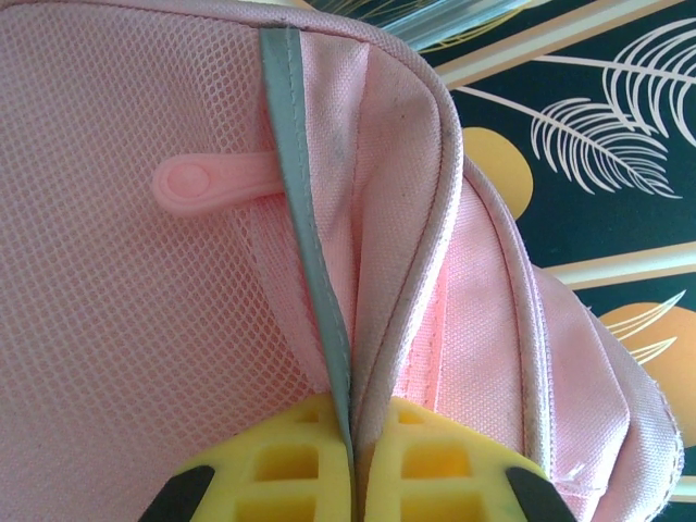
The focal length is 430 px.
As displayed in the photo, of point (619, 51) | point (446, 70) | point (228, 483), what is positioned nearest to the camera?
point (228, 483)

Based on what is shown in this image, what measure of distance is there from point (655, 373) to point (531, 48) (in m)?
0.519

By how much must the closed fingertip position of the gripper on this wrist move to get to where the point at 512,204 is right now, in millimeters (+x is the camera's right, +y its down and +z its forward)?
(263, -127, 586)

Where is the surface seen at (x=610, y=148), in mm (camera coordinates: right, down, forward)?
(379, -165, 611)

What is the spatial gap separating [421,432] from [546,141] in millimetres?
673

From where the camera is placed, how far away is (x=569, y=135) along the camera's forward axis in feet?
2.064

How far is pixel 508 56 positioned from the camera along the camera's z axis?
2.108ft

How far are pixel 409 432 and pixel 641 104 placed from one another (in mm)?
692

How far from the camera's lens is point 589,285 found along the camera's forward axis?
65.4 cm

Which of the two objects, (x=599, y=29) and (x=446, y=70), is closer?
(x=599, y=29)

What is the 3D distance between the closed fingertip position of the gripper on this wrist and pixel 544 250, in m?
0.659

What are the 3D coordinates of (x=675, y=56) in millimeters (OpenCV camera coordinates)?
(434, -273, 561)

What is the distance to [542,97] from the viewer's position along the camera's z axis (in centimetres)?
63.5

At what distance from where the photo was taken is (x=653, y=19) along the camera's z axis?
563 mm

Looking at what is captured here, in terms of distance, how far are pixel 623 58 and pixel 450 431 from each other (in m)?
0.698

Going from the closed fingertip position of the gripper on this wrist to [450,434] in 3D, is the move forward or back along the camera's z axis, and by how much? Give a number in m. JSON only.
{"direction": "back", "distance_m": 0.021}

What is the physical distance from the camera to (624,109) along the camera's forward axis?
595 millimetres

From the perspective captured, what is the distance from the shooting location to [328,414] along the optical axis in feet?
0.264

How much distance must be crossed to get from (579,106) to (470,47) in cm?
18.5

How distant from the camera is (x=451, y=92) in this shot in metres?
0.686

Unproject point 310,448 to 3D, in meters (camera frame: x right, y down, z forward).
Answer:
(-0.006, 0.031, 0.071)

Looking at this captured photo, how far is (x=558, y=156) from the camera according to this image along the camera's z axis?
2.101ft

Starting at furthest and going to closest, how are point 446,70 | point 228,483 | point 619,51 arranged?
point 446,70, point 619,51, point 228,483

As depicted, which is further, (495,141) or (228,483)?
(495,141)

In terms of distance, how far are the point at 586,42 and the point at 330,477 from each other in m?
0.722

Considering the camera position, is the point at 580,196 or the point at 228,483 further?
the point at 580,196

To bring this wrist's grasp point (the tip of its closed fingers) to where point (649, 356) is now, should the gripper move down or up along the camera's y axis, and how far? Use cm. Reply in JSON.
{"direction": "down", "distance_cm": 10.5}
